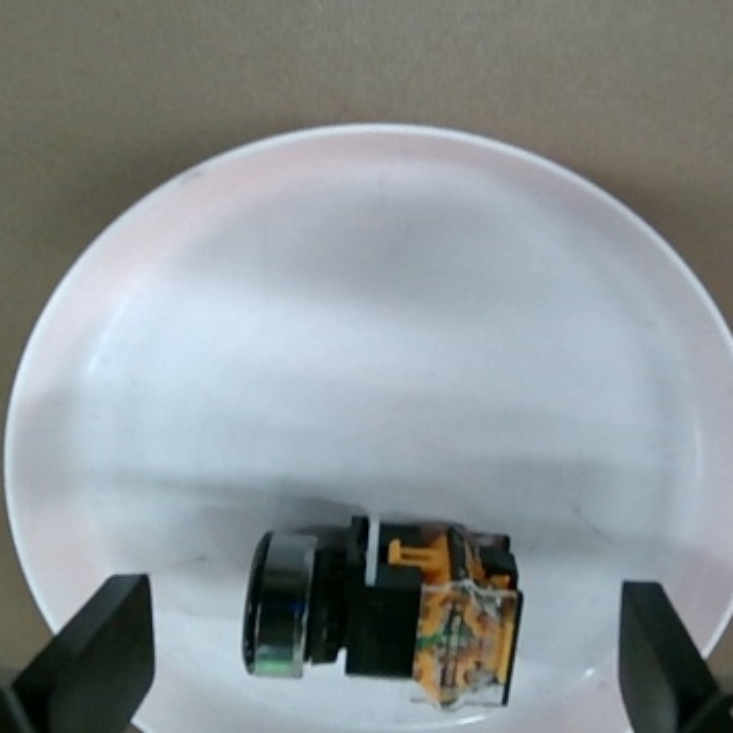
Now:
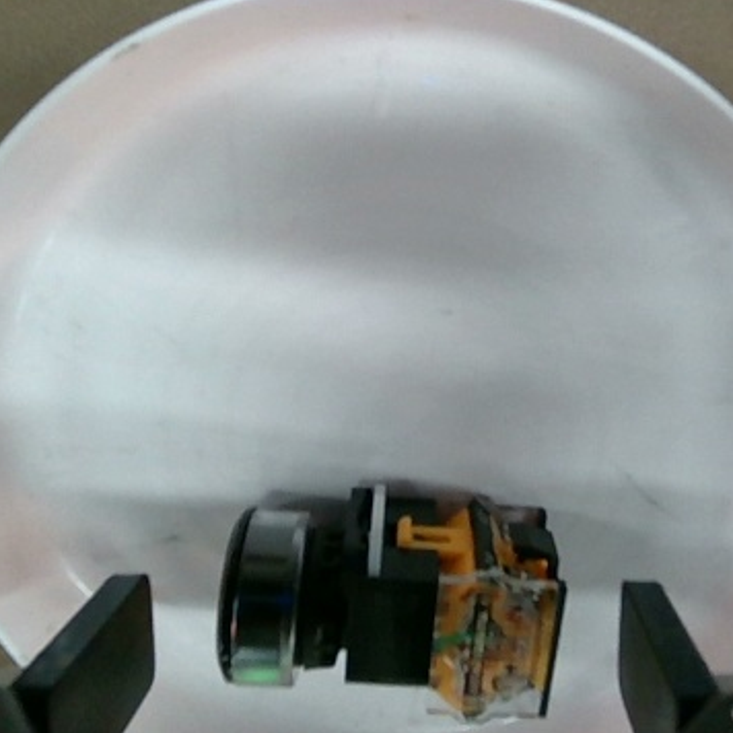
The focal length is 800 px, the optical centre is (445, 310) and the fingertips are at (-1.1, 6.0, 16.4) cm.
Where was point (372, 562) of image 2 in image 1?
[368, 574]
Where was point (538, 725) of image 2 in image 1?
[502, 715]
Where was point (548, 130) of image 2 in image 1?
[511, 235]
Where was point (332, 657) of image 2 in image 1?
[334, 654]
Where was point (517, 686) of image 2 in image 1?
[484, 679]
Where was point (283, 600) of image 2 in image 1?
[296, 606]
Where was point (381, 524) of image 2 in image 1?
[376, 544]
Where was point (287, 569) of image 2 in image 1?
[300, 581]
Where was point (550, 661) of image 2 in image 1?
[510, 658]
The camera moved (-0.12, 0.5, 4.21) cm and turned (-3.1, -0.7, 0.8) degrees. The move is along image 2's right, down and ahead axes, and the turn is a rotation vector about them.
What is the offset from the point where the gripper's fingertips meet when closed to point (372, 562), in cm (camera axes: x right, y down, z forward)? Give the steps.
Same point in image 1: (368, 574)
Lens distortion: small
Corrected for the turn = (368, 574) rotated by (3.1, 0.7, -0.8) degrees = (382, 528)
Shift in y = 528 - 562 = -34 px
Pixels from centre = 528 - 310 = 218 px
Depth = (focal length × move down - pixels from centre × move ahead) / shift = (800 × 0.5 - 218 × 4.21) / (-34) = (400 - 917.78) / (-34) = -517.78 / (-34) = 15.2 cm
Right of the camera = (x - centre x) × depth / focal length = (372 - 445) × 15.2 / 800 = -1.4 cm
Down from the camera = (y - centre y) × depth / focal length = (562 - 310) × 15.2 / 800 = 4.8 cm
Offset = (right, down, depth) - fingertips = (-1.4, 4.8, 15.2) - (-1.1, 6.0, 16.4) = (-0.3, -1.2, -1.2) cm
Between the fingers? maybe
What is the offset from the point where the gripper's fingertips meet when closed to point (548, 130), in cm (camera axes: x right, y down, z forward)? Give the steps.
Same point in image 1: (511, 235)
Lens distortion: small
Corrected for the turn = (511, 235) rotated by (3.1, 0.7, -0.8) degrees = (520, 190)
Shift in y = 190 - 130 = 60 px
Pixels from centre = 190 - 310 = -120 px
Depth = (focal length × move down - pixels from centre × move ahead) / shift = (800 × 0.5 - (-120) × 4.21) / 60 = (400 - (-505.2)) / 60 = 905.2 / 60 = 15.1 cm
Right of the camera = (x - centre x) × depth / focal length = (548 - 445) × 15.1 / 800 = 1.9 cm
Down from the camera = (y - centre y) × depth / focal length = (130 - 310) × 15.1 / 800 = -3.4 cm
Offset = (right, down, depth) - fingertips = (1.9, -3.4, 15.1) - (-1.1, 6.0, 16.4) = (3.0, -9.4, -1.3) cm
Between the fingers? no
